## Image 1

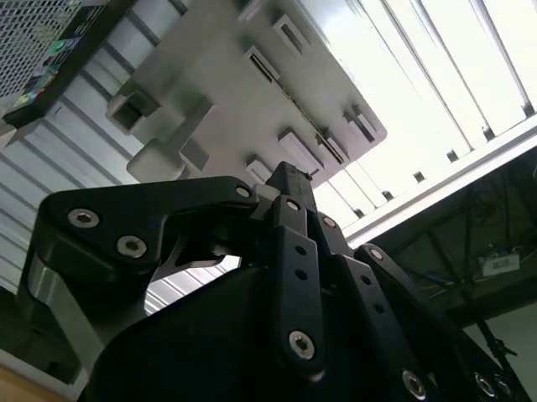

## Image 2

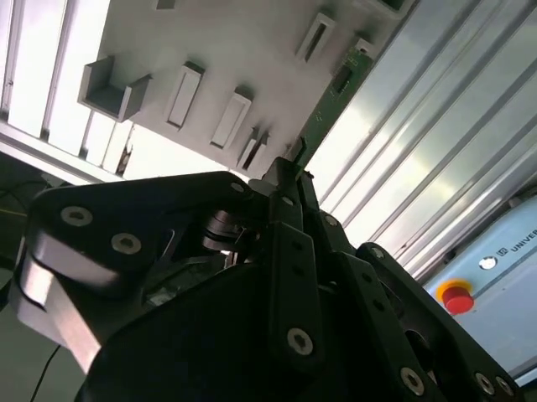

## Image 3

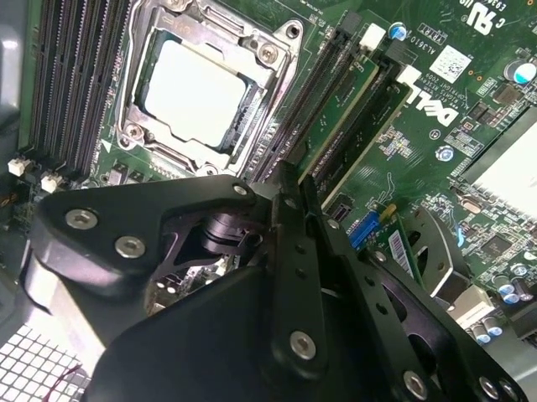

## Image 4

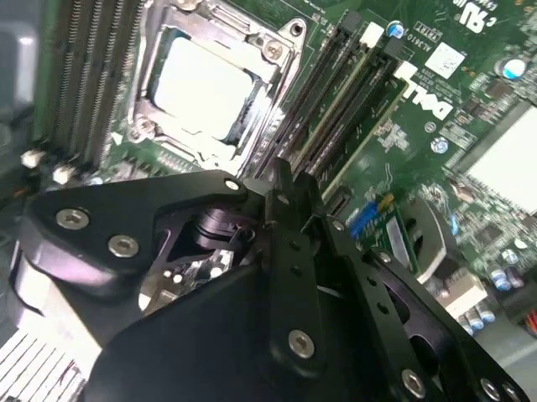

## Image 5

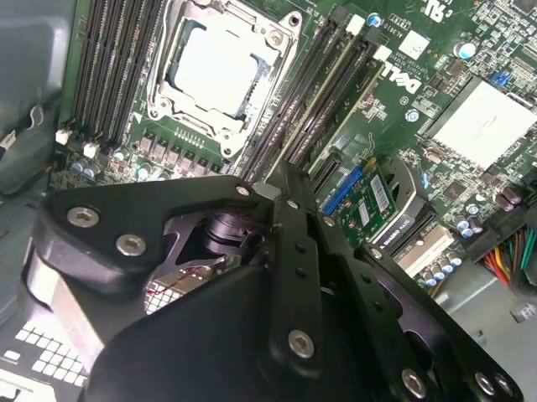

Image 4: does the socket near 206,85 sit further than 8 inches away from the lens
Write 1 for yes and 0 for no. 0
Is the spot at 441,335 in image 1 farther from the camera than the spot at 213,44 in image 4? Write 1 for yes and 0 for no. 0
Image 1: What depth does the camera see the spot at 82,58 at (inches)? 12.1 inches
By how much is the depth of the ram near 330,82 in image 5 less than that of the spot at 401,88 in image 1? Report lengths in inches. 4.8 inches
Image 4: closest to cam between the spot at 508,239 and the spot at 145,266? the spot at 145,266
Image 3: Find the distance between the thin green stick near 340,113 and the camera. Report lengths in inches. 5.8 inches
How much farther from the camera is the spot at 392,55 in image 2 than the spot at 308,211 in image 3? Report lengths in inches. 5.6 inches
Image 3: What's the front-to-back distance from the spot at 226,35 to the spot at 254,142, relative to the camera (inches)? 1.1 inches
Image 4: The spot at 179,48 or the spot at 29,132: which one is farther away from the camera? the spot at 29,132
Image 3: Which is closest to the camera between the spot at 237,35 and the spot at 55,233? the spot at 55,233
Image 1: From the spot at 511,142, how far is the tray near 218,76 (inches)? 12.3 inches
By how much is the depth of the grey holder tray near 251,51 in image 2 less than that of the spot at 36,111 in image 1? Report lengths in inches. 2.3 inches
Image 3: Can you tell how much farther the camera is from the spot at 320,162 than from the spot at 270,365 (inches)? 4.4 inches
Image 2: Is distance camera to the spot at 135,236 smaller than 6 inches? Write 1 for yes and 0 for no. 1
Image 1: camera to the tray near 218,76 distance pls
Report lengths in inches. 12.6 inches
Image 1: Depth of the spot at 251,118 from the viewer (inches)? 13.4 inches
